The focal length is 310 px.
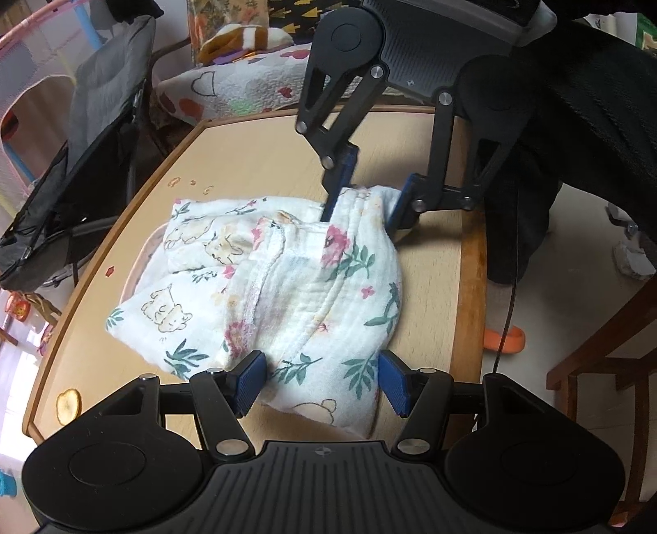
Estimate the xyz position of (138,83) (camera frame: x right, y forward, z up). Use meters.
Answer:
(-0.475, 0.551, 0.514)

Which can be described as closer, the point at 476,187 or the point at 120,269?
the point at 476,187

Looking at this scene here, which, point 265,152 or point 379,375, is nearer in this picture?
point 379,375

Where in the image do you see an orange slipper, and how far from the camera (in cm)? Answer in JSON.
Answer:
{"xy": [516, 341], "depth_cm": 60.2}

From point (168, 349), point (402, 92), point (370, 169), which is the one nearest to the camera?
point (402, 92)

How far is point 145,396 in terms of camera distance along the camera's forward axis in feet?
0.254

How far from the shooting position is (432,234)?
0.200 meters

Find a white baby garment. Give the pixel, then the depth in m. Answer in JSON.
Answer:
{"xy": [288, 279], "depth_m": 0.153}

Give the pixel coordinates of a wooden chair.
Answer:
(608,349)

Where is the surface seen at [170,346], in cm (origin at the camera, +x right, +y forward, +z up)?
(-9.3, 16.8, -3.7)

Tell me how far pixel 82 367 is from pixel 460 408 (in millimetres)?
293

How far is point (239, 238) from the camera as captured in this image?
0.611ft

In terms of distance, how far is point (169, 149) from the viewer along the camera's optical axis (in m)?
1.040

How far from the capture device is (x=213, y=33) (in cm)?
98.7

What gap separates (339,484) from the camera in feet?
0.159

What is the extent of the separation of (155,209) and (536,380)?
83.6 centimetres

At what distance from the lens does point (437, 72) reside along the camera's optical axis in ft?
0.393

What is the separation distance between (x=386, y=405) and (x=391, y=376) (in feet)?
0.093

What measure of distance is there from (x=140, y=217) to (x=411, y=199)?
0.986ft

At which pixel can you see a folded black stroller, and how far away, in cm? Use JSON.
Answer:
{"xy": [82, 164], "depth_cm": 47.9}

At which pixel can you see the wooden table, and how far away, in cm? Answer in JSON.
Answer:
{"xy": [246, 156], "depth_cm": 31.2}

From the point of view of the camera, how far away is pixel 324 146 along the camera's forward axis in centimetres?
16.9
